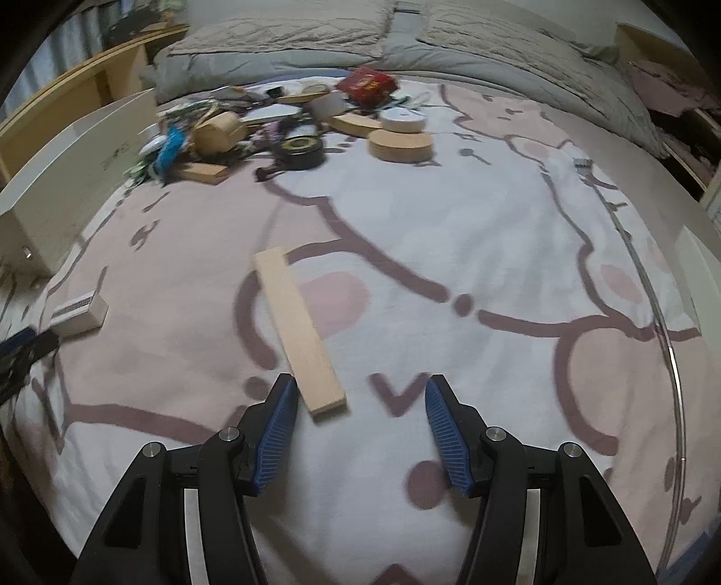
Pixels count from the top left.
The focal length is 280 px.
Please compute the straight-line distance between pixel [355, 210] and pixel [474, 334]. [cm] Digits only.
11.7
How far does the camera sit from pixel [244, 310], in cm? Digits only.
14.3
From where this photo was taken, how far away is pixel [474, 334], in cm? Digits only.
13.8
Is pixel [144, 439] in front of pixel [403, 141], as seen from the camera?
Yes.
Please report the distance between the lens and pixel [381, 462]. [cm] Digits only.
10.5
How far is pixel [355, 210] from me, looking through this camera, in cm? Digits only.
19.0
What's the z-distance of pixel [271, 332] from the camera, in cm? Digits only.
13.7
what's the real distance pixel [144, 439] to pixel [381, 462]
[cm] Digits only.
12.0
